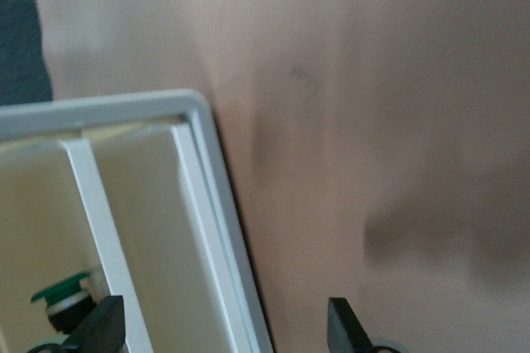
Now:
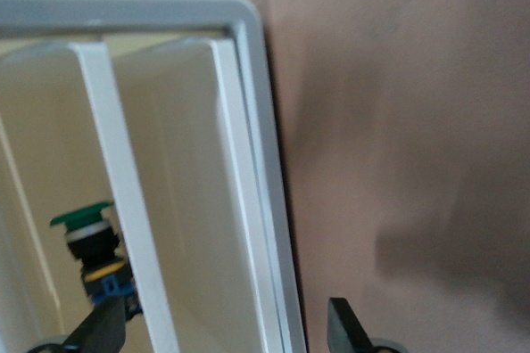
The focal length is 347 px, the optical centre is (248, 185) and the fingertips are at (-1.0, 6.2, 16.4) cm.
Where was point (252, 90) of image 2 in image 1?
[208, 161]
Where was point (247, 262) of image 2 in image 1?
[215, 294]
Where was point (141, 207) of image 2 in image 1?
[124, 269]
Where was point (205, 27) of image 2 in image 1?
[165, 116]
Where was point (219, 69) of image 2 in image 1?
[179, 147]
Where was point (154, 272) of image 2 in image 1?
[139, 326]
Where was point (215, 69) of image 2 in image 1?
[176, 147]
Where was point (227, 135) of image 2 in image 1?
[190, 198]
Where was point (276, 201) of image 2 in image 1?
[235, 242]
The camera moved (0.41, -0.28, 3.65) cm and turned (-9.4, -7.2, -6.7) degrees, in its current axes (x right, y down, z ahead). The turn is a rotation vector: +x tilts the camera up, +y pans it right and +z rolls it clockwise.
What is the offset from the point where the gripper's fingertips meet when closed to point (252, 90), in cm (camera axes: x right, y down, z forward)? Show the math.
Match in image 1: (208, 161)
Lens distortion: small
With the camera's turn undone = (208, 161) rotated by (9.4, 7.2, 6.7) degrees = (258, 101)
Parallax in y = 101 - 90 = 11 px
Pixels from centre = 101 - 185 = -84 px
Depth = (focal length · move down - pixels from centre · move ahead) / parallax = (347 · (-0.28) - (-84) · 3.65) / 11 = (-97.16 - (-306.6)) / 11 = 209.44 / 11 = 19.0 cm
Right of the camera = (x - centre x) · depth / focal length = (252 - 248) · 19.0 / 347 = 0.2 cm
Down from the camera = (y - centre y) · depth / focal length = (90 - 185) · 19.0 / 347 = -5.2 cm
Offset = (right, down, depth) - fingertips = (0.2, -5.2, 19.0) - (-1.0, 6.2, 16.4) = (1.2, -11.4, 2.6) cm
Between the fingers? no
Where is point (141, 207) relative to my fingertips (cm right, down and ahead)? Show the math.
Match in image 1: (124, 269)
Lens distortion: small
With the camera's turn undone = (124, 269) rotated by (9.4, 7.2, 6.7) degrees = (168, 197)
Parallax in x = 168 - 141 = 27 px
Pixels from centre = 168 - 248 = -80 px
Depth = (focal length · move right - pixels from centre · move ahead) / parallax = (347 · 0.41 - (-80) · 3.65) / 27 = (142.27 - (-292)) / 27 = 434.27 / 27 = 16.1 cm
Right of the camera = (x - centre x) · depth / focal length = (141 - 248) · 16.1 / 347 = -5.0 cm
Down from the camera = (y - centre y) · depth / focal length = (207 - 185) · 16.1 / 347 = 1.0 cm
Offset = (right, down, depth) - fingertips = (-5.0, 1.0, 16.1) - (-1.0, 6.2, 16.4) = (-4.0, -5.2, -0.3) cm
Between the fingers? no
